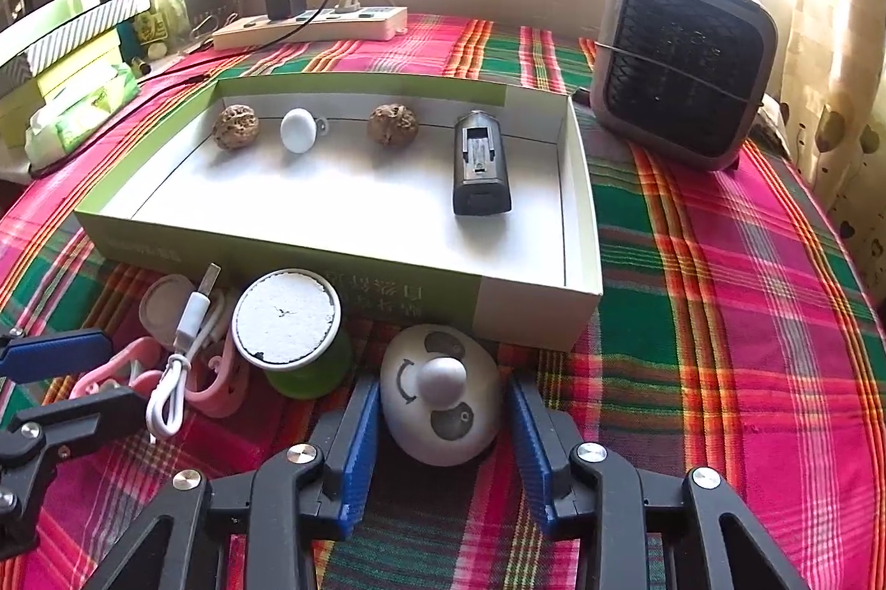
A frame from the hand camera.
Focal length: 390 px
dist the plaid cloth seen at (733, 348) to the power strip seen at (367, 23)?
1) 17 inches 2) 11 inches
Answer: 1) 17 inches
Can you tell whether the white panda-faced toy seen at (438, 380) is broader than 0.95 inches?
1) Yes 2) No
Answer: 1) Yes
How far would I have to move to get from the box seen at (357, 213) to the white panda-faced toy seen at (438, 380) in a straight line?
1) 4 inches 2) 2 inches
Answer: 1) 4 inches
